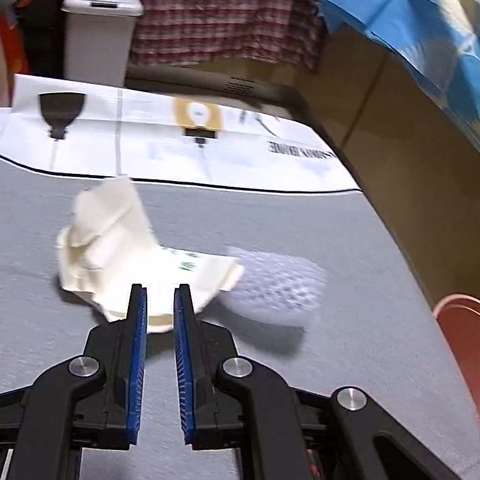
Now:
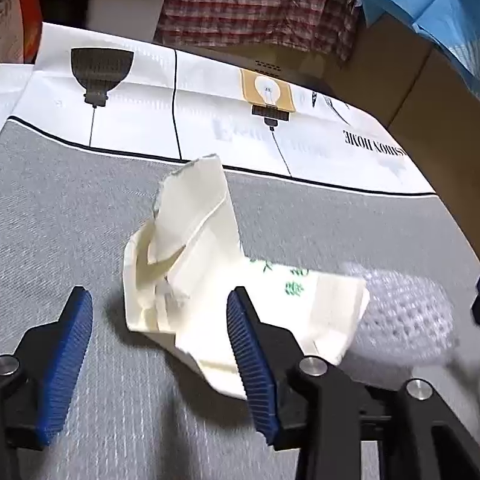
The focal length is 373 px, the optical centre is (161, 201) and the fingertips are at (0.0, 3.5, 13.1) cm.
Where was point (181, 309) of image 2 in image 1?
[97, 276]
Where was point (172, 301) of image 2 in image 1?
[91, 271]
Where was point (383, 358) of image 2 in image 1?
[251, 316]
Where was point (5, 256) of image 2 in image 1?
out of view
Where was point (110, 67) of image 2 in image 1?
[68, 108]
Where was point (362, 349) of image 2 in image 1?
[235, 308]
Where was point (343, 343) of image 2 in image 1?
[206, 299]
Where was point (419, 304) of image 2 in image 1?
[283, 275]
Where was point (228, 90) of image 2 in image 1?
[163, 118]
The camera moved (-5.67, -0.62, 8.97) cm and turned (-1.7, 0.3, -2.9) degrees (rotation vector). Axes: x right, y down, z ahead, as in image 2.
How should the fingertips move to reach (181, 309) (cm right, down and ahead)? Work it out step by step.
Same point in image 1: (97, 276)
Lens distortion: small
Without the rotation = (97, 276) rotated by (1.7, -0.3, 2.9) degrees = (92, 261)
Disparity in x = 92 - 181 = -89 px
Pixels from centre = 92 - 161 = -69 px
Depth = (focal length × move right - pixels from centre × move ahead) / disparity = (373 × (-5.67) - (-69) × 8.97) / (-89) = (-2114.91 - (-618.93)) / (-89) = -1495.98 / (-89) = 16.8 cm
Right of the camera = (x - centre x) × depth / focal length = (181 - 161) × 16.8 / 373 = 0.9 cm
Down from the camera = (y - centre y) × depth / focal length = (309 - 201) × 16.8 / 373 = 4.9 cm
From the fingertips = (right, down, depth) - fingertips = (0.9, 4.9, 16.8) - (0.0, 3.5, 13.1) = (0.9, 1.4, 3.7) cm
Between the fingers? no
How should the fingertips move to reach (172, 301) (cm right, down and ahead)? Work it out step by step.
Same point in image 1: (91, 271)
Lens distortion: small
Without the rotation = (91, 271) rotated by (1.7, -0.3, 2.9) degrees = (86, 256)
Disparity in x = 86 - 172 = -86 px
Pixels from centre = 86 - 161 = -75 px
Depth = (focal length × move right - pixels from centre × move ahead) / disparity = (373 × (-5.67) - (-75) × 8.97) / (-86) = (-2114.91 - (-672.75)) / (-86) = -1442.16 / (-86) = 16.8 cm
Right of the camera = (x - centre x) × depth / focal length = (172 - 161) × 16.8 / 373 = 0.5 cm
Down from the camera = (y - centre y) × depth / focal length = (301 - 201) × 16.8 / 373 = 4.5 cm
From the fingertips = (right, down, depth) - fingertips = (0.5, 4.5, 16.8) - (0.0, 3.5, 13.1) = (0.5, 1.0, 3.7) cm
Between the fingers? no
